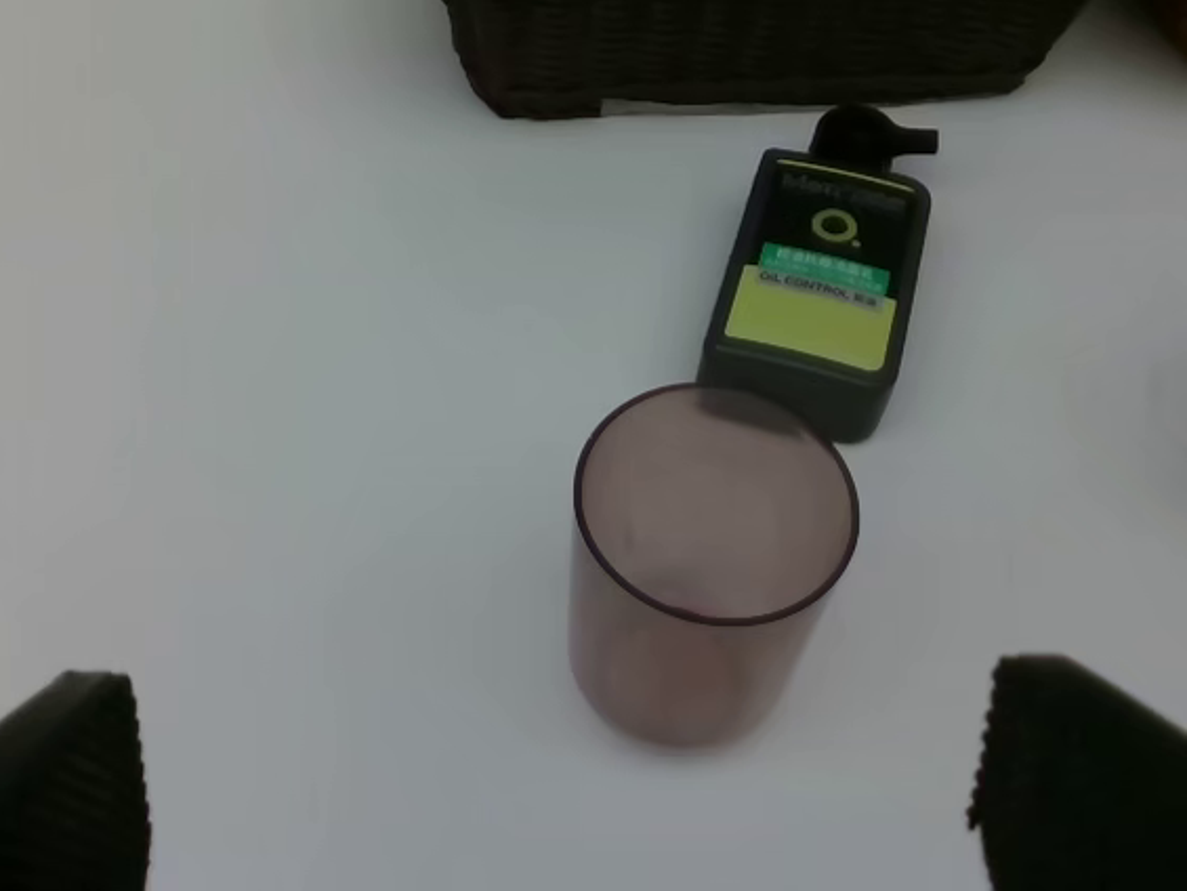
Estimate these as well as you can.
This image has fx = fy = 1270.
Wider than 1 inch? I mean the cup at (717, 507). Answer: yes
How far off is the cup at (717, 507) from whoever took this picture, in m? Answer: 0.361
